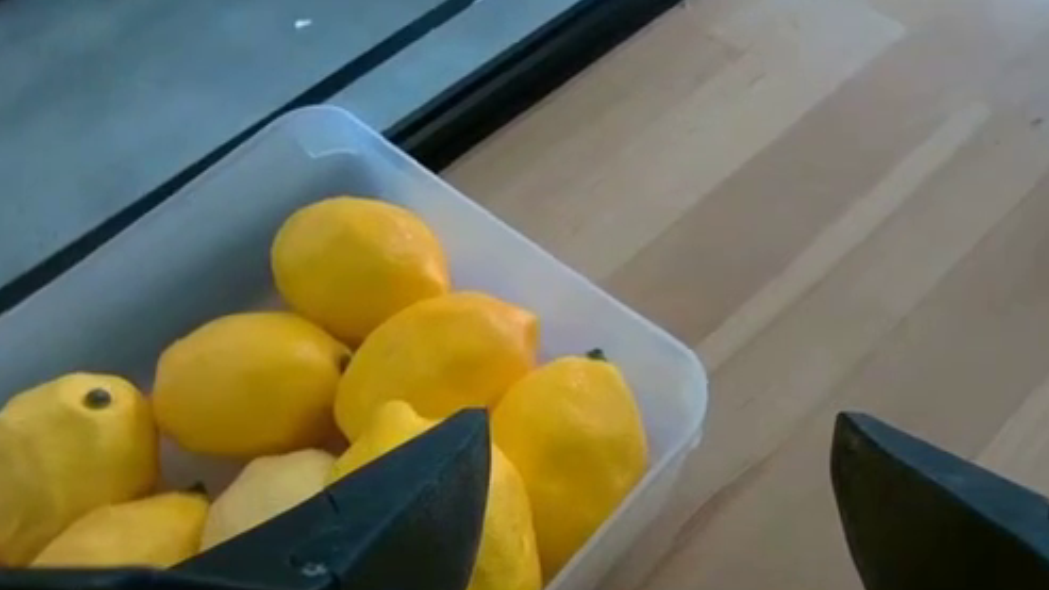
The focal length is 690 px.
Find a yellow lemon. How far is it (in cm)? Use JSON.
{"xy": [250, 373], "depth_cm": 21.5}
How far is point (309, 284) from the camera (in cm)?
23.0
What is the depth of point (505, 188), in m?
0.305
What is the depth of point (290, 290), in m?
0.235
